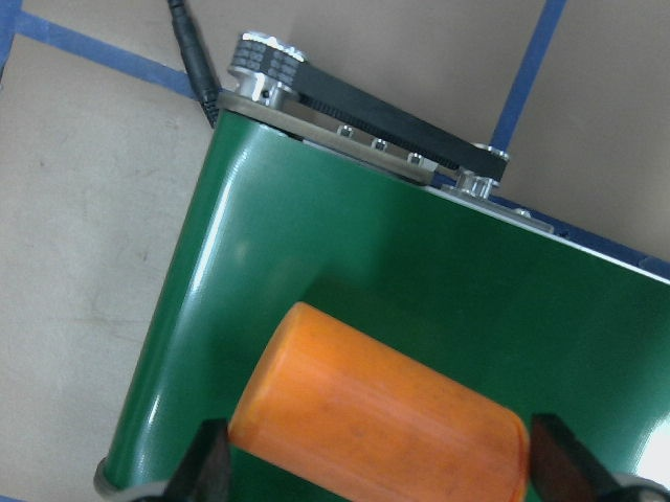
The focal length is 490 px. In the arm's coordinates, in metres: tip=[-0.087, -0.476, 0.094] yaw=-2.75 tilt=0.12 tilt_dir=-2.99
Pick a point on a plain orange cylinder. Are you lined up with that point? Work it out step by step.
Plain orange cylinder: pixel (336, 408)
Going straight down, the gripper lands at: (375, 426)
Offset right in the picture ≈ -0.014 m
Offset up in the picture ≈ 0.018 m
Picture right, in the arm's axes = (cos(yaw), sin(yaw)) = (cos(-2.75), sin(-2.75)) = (-0.924, -0.382)
Picture up, in the arm's axes = (-sin(yaw), cos(yaw)) = (0.382, -0.924)
Move = offset right × picture right + offset up × picture up = -0.014 × (-0.924, -0.382) + 0.018 × (0.382, -0.924) = (0.020, -0.011) m
New position = tip + move = (-0.087, -0.476) + (0.020, -0.011) = (-0.067, -0.487) m
Length of the move = √(0.020² + (-0.011)²) = 0.023 m
Lined up (within 0.02 m)? 0.023 ≥ 0.02, so no
